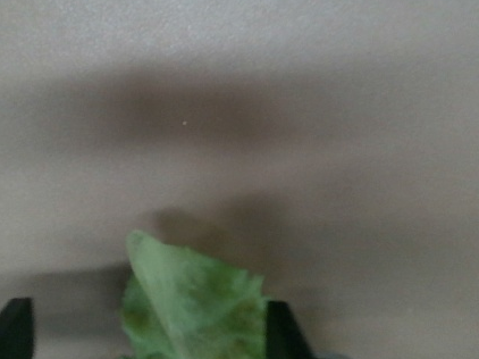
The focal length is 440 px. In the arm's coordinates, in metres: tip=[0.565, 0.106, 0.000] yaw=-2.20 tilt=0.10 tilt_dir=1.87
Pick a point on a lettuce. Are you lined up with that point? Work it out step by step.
Lettuce: at (193, 315)
Spot straight below the gripper: (153, 315)
Offset right in the picture: about 0.015 m
Offset up in the picture: about 0.011 m
Picture right, in the arm's axes = (cos(yaw), sin(yaw)) = (cos(-2.20), sin(-2.20)) = (-0.589, -0.808)
Picture up, in the arm's axes = (-sin(yaw), cos(yaw)) = (0.808, -0.589)
Move = offset right * picture right + offset up * picture up = 0.015 * (-0.589, -0.808) + 0.011 * (0.808, -0.589) = (0.000, -0.019) m
Goal = tip + move = (0.565, 0.106) + (0.000, -0.019) = (0.565, 0.087) m
Length of the move = sqrt(0.000^2 + (-0.019)^2) = 0.019 m
Lined up (within 0.02 m)? 0.019 < 0.02, so yes
